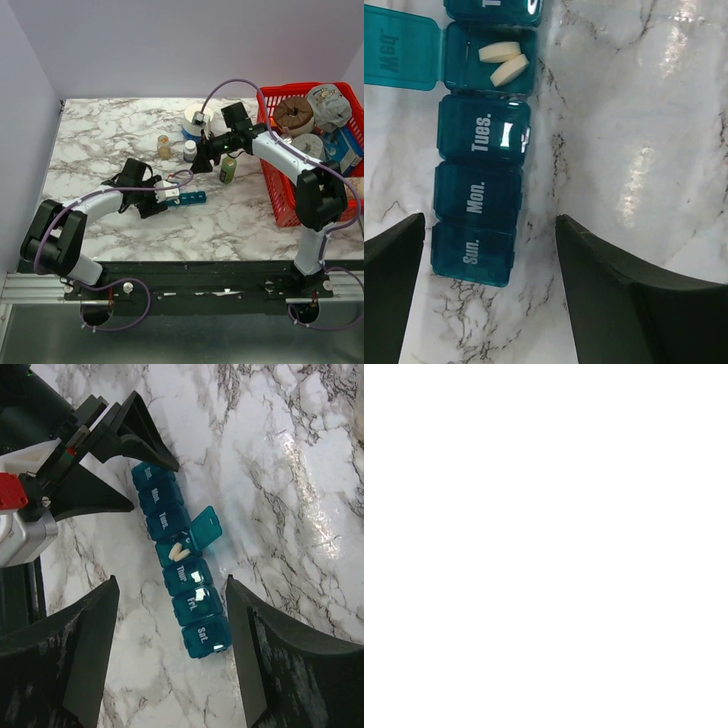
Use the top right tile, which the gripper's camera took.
(1) Give the lateral move that would center the gripper on the pill organizer at (482,144). Tell me briefly.
Solution: About 0.1 inches to the left, I think.
(2) What's the approach distance from the fingertips to the pill organizer at (482,144)? Tell me briefly.
Solution: Still 0.5 inches.
